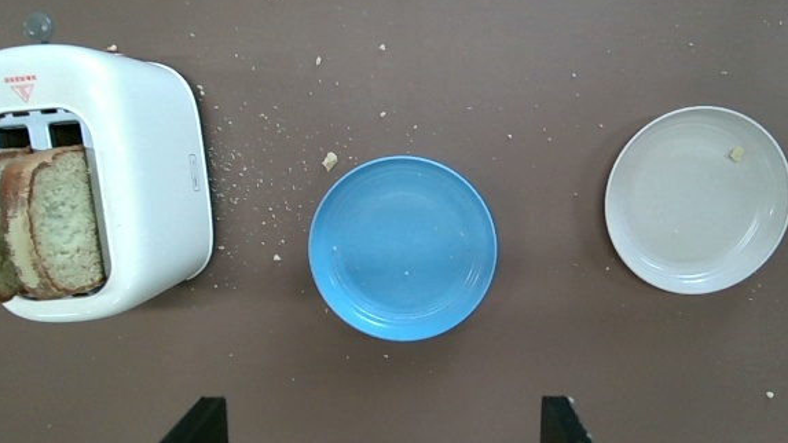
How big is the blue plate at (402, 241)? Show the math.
Real size: about 19.8 cm
Edges: (310, 248), (497, 248)
Size in the image = 497 - 310 = 187 px
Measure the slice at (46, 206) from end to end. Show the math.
Real size: about 11.1 cm
Edges: (38, 152), (60, 296)
Size in the image = sqrt((60 - 38)^2 + (296 - 152)^2) = 146 px
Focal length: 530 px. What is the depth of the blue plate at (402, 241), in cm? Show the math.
Depth = focal length * real size / size in the image = 530 * 19.8 / 187 = 56.1 cm
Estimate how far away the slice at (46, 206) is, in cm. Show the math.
Depth = focal length * real size / size in the image = 530 * 11.1 / 146 = 40.3 cm
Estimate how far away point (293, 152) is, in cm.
57.1
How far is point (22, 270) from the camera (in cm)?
37.4
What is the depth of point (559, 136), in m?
0.57
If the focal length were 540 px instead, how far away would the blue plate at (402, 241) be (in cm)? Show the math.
Depth = focal length * real size / size in the image = 540 * 19.8 / 187 = 57.2 cm
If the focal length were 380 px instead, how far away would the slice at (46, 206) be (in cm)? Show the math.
Depth = focal length * real size / size in the image = 380 * 11.1 / 146 = 28.9 cm
